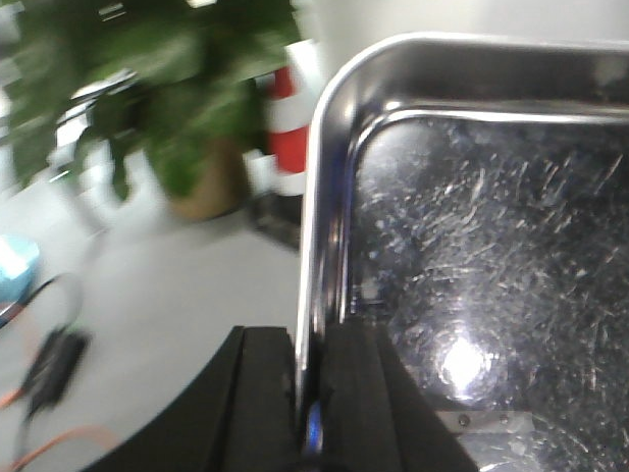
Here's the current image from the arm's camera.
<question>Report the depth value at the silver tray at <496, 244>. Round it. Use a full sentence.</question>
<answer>The silver tray at <496, 244> appears at a camera distance of 15 cm.</answer>
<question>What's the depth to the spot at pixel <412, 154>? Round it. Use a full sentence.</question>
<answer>Seen from the camera, the spot at pixel <412, 154> lies at a depth of 16 cm.</answer>
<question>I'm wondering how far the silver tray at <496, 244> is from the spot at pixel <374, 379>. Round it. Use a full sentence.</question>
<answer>A straight line from the spot at pixel <374, 379> to the silver tray at <496, 244> would be 8 cm long.</answer>
